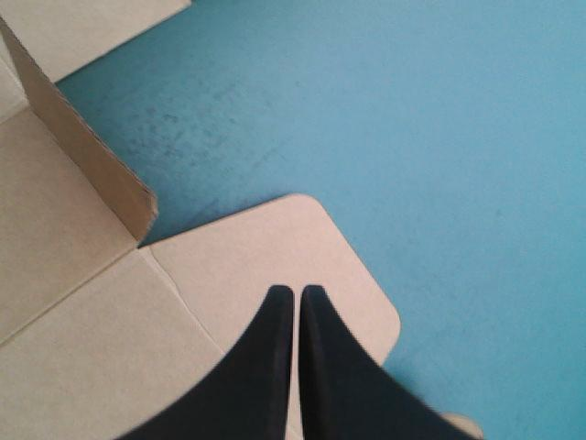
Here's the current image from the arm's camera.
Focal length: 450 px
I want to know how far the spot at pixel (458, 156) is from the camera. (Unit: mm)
Depth: 312 millimeters.
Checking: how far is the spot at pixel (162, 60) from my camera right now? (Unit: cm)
The spot at pixel (162, 60) sits about 25.8 centimeters away.
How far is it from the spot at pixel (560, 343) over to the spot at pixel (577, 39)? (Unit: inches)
It's about 8.9 inches.
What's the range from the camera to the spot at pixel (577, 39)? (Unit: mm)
Roughly 341 millimeters.
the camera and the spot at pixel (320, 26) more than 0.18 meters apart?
yes
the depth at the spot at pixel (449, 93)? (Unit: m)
Roughly 0.310 meters from the viewpoint.
